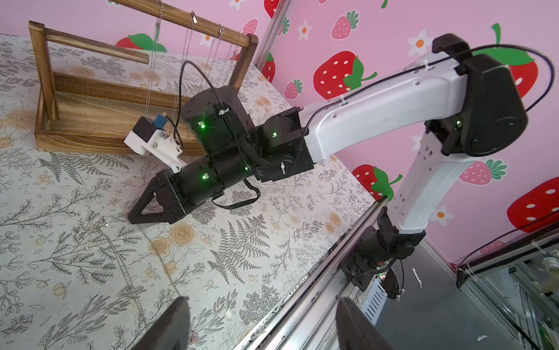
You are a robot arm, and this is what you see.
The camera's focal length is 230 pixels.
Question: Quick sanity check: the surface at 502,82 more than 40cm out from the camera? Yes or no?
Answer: no

